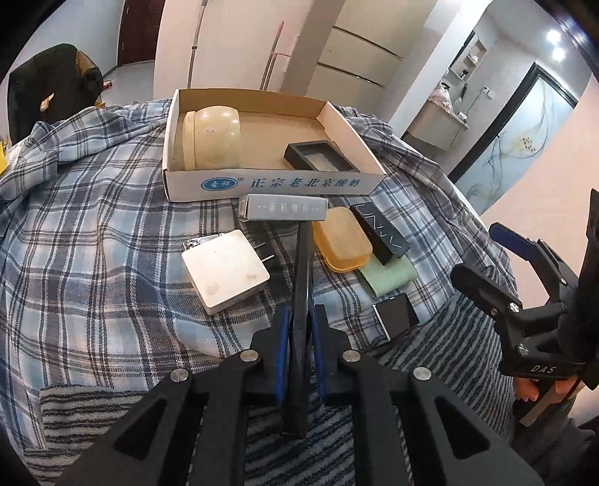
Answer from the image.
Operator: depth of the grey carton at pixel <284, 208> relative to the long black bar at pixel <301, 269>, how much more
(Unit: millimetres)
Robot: 29
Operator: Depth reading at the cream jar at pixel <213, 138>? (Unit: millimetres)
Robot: 158
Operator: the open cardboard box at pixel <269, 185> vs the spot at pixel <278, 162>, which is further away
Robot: spot at pixel <278, 162>
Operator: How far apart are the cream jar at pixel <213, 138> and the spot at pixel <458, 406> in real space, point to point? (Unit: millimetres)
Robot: 212
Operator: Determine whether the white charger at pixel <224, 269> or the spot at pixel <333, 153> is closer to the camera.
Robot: white charger at pixel <224, 269>
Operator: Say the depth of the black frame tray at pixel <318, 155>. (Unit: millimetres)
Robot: 284
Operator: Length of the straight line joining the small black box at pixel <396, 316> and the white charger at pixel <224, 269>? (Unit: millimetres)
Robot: 130
